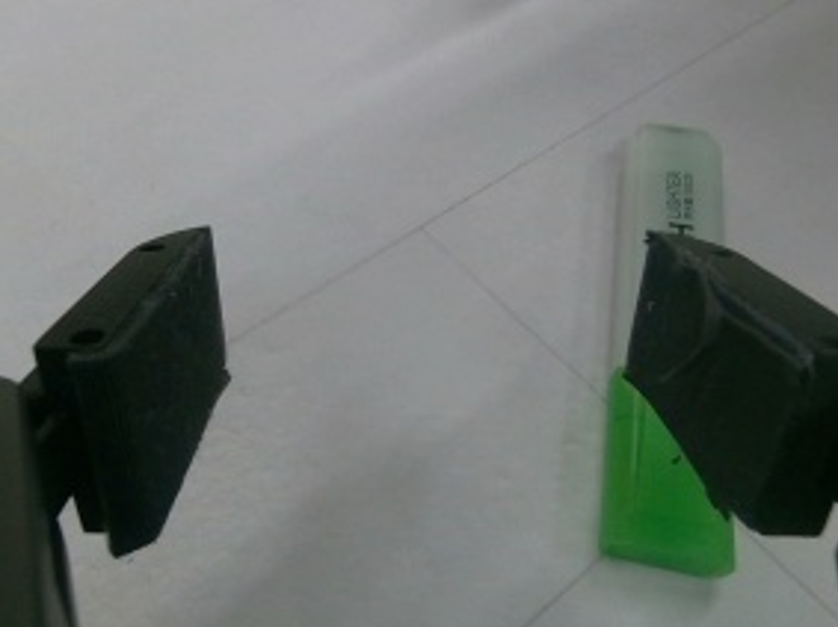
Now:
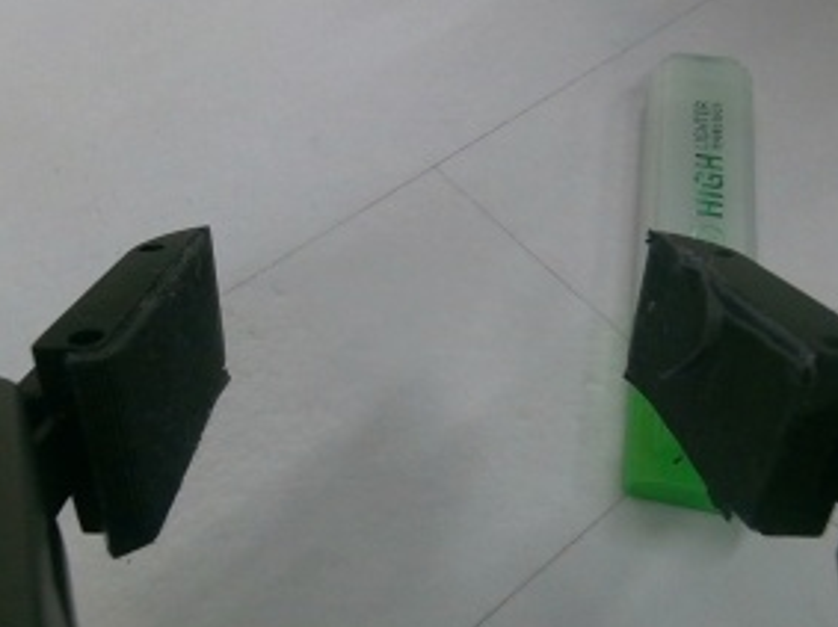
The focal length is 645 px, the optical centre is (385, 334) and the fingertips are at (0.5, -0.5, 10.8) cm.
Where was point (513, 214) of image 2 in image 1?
[496, 275]
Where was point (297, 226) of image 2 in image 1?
[288, 284]
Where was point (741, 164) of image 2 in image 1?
[712, 232]
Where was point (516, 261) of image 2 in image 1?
[499, 322]
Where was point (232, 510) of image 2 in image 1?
[219, 568]
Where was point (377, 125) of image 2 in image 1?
[366, 186]
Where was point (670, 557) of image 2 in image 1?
[646, 617]
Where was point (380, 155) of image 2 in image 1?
[369, 215]
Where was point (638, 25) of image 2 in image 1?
[613, 93]
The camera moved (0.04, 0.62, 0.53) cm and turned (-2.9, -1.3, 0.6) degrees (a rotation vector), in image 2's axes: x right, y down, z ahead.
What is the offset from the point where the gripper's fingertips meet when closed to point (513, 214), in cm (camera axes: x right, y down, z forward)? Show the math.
In image 1: (496, 275)
Lens distortion: small
Corrected for the turn = (496, 275) rotated by (2.9, 1.3, -0.6) degrees = (511, 240)
Parallax in y = 240 - 214 = 26 px
Pixels from centre = 240 - 334 = -94 px
Depth = (focal length * move down - pixels from centre * move ahead) / parallax = (645 * 0.62 - (-94) * 0.53) / 26 = (399.9 - (-49.82)) / 26 = 449.72 / 26 = 17.3 cm
Right of the camera = (x - centre x) * depth / focal length = (513 - 385) * 17.3 / 645 = 3.4 cm
Down from the camera = (y - centre y) * depth / focal length = (214 - 334) * 17.3 / 645 = -3.2 cm
Offset = (right, down, depth) - fingertips = (3.4, -3.2, 17.3) - (0.5, -0.5, 10.8) = (2.9, -2.7, 6.5) cm
Between the fingers? no
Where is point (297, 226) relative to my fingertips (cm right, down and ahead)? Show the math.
In image 1: (288, 284)
Lens distortion: small
Corrected for the turn = (288, 284) rotated by (2.9, 1.3, -0.6) degrees = (302, 252)
Parallax in y = 252 - 226 = 26 px
Pixels from centre = 252 - 334 = -82 px
Depth = (focal length * move down - pixels from centre * move ahead) / parallax = (645 * 0.62 - (-82) * 0.53) / 26 = (399.9 - (-43.46)) / 26 = 443.36 / 26 = 17.1 cm
Right of the camera = (x - centre x) * depth / focal length = (297 - 385) * 17.1 / 645 = -2.3 cm
Down from the camera = (y - centre y) * depth / focal length = (226 - 334) * 17.1 / 645 = -2.9 cm
Offset = (right, down, depth) - fingertips = (-2.3, -2.9, 17.1) - (0.5, -0.5, 10.8) = (-2.8, -2.4, 6.3) cm
Between the fingers? no
